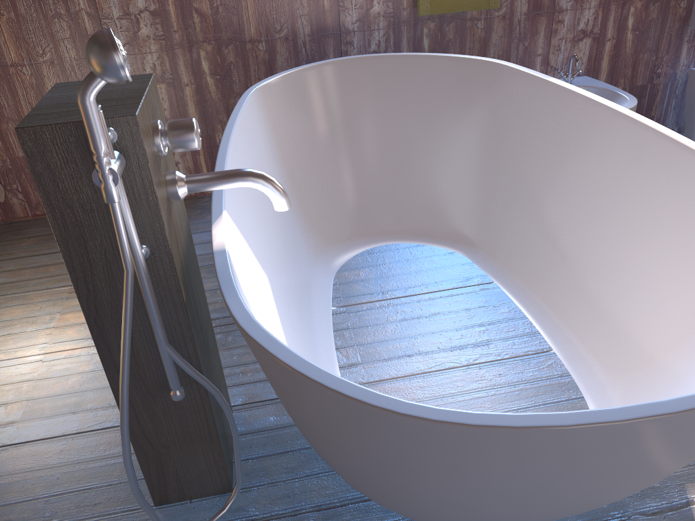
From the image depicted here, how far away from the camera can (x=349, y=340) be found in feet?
6.37

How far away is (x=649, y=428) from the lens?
0.79 meters

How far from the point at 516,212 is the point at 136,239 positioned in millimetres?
1498

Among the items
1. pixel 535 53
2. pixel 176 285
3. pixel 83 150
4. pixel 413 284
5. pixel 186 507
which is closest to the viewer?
pixel 83 150

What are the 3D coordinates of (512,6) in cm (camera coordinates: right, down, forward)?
(75, -115, 273)

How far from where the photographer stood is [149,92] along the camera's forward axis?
1112 millimetres

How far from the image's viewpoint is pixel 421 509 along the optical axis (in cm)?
110

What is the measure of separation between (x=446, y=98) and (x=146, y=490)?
1739 millimetres

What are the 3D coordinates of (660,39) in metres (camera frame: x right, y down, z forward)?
(1.52, -1.08, 2.93)

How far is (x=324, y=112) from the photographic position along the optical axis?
2.39 metres

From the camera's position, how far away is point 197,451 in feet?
4.54

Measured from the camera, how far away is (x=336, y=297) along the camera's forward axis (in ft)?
7.04

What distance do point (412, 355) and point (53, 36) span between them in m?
1.98

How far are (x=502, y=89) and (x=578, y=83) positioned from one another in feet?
2.86

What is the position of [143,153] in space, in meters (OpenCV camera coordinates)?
(-0.34, -0.18, 1.01)

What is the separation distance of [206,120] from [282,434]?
66.0 inches

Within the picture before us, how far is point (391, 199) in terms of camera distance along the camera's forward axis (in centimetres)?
249

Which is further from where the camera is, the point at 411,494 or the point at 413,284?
the point at 413,284

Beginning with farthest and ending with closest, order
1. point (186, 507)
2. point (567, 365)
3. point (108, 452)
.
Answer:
point (567, 365), point (108, 452), point (186, 507)

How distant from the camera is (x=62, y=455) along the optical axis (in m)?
1.61

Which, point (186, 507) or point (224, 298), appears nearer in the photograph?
point (224, 298)

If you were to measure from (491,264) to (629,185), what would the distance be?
66 cm
